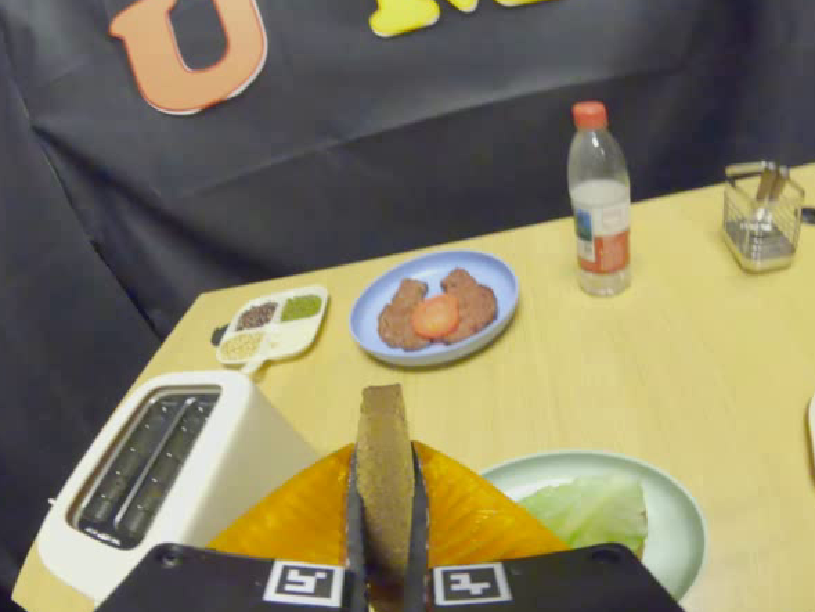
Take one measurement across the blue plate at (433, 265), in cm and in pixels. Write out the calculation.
True span ≈ 21.8 cm
Edges: (352, 336), (517, 282)
Span in the image = √((517 - 352)² + (336 - 282)²) = 174 px
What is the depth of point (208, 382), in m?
0.282
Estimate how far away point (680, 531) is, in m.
0.192
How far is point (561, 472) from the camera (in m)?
0.278
